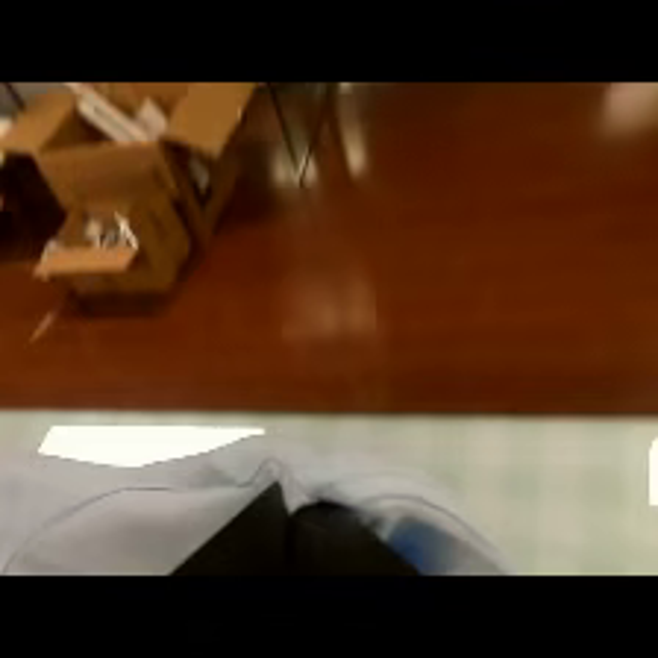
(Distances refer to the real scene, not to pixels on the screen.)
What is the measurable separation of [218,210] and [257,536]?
2409mm

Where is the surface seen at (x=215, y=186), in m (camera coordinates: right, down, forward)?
(-0.254, -0.652, 2.449)

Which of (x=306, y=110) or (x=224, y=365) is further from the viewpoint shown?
(x=306, y=110)

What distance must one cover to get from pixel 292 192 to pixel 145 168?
53.0 cm

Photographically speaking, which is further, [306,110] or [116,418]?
[306,110]

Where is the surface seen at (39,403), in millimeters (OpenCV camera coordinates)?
(-739, 115, 2024)

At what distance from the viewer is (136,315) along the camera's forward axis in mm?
2199

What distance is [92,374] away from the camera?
2.058 meters

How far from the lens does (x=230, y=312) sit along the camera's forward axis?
2.090 metres

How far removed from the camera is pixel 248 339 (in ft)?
6.520

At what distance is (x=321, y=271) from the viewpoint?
6.861ft

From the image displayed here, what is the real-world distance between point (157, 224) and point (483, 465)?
68.96 inches

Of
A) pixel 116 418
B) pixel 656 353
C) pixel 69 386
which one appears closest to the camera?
pixel 116 418

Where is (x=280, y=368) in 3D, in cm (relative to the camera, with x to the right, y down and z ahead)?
(-1.4, 0.8, 186.6)

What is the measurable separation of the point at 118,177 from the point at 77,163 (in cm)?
14.7

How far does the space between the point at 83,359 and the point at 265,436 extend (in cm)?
142.1

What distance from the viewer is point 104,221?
2398 millimetres

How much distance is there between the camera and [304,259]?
2.155 m

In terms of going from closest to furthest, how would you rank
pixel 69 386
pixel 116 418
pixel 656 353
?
pixel 116 418
pixel 656 353
pixel 69 386

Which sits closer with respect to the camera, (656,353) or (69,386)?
(656,353)

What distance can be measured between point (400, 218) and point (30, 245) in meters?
1.468

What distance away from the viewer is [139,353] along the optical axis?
2.067 metres

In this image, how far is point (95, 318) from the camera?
7.362ft
